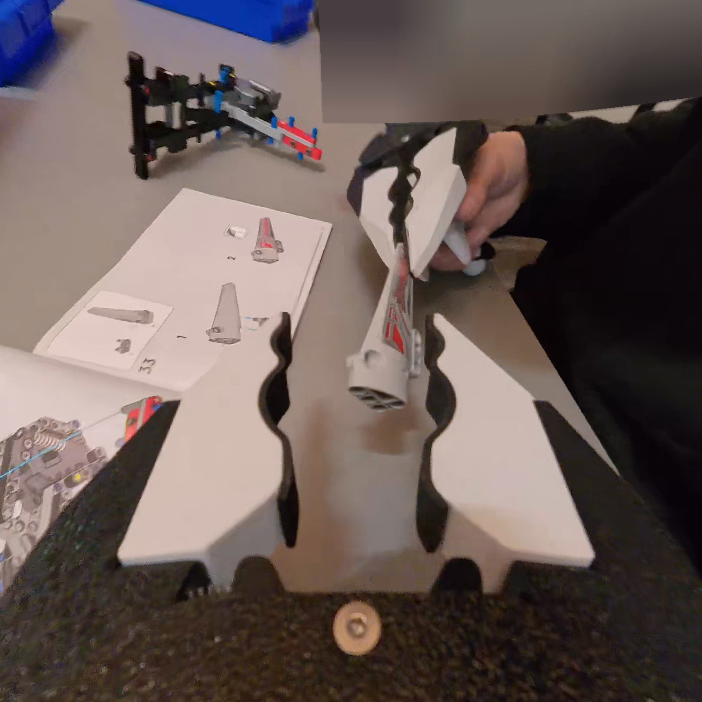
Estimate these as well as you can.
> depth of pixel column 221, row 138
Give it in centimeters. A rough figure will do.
Roughly 40 centimeters.
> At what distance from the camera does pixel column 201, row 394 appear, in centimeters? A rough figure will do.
Roughly 10 centimeters.
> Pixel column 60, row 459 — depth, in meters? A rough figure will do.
Roughly 0.17 meters.
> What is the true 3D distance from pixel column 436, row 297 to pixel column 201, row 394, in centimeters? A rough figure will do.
Roughly 24 centimeters.
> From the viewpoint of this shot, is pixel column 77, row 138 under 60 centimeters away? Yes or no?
Yes.
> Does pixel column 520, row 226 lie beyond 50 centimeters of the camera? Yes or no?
No.
